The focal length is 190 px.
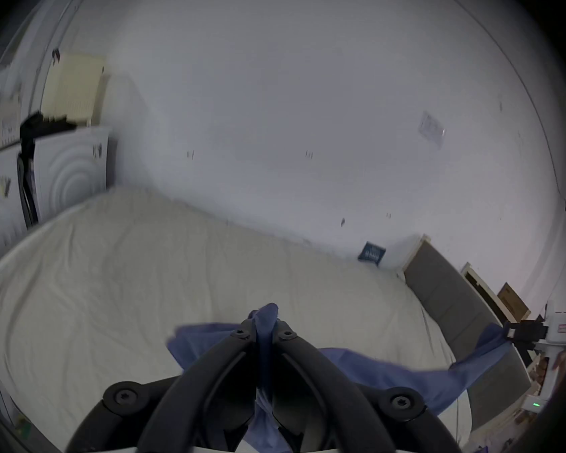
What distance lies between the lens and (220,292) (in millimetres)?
543

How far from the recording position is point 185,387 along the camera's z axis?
0.136ft

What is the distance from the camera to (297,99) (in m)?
0.851

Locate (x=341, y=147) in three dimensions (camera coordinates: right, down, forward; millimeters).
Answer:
(316, -424, 950)

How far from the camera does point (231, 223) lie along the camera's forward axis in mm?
966

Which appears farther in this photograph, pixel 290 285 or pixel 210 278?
pixel 290 285

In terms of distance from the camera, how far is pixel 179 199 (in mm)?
1049

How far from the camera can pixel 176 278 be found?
514mm

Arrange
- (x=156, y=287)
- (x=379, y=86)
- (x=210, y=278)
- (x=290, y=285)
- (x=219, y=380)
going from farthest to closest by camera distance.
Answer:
(x=379, y=86), (x=290, y=285), (x=210, y=278), (x=156, y=287), (x=219, y=380)

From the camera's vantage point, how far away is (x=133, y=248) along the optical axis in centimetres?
52.5

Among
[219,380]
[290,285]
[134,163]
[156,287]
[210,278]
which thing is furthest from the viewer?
[134,163]

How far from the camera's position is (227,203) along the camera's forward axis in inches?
42.45

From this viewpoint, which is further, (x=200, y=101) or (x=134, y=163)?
(x=134, y=163)

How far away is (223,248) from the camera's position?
2.453 ft

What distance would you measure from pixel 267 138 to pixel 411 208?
986mm

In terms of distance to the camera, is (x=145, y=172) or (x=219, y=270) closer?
(x=219, y=270)

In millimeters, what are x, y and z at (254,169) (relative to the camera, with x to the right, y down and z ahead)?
(-152, -313, 1002)

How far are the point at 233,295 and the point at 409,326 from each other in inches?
30.71

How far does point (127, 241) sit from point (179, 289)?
0.303 metres

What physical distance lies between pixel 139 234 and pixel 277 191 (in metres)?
0.721

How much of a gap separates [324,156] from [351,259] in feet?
2.035

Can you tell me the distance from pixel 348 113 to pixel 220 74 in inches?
28.11

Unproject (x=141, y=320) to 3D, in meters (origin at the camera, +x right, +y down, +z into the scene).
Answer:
(-0.346, 0.231, 0.346)
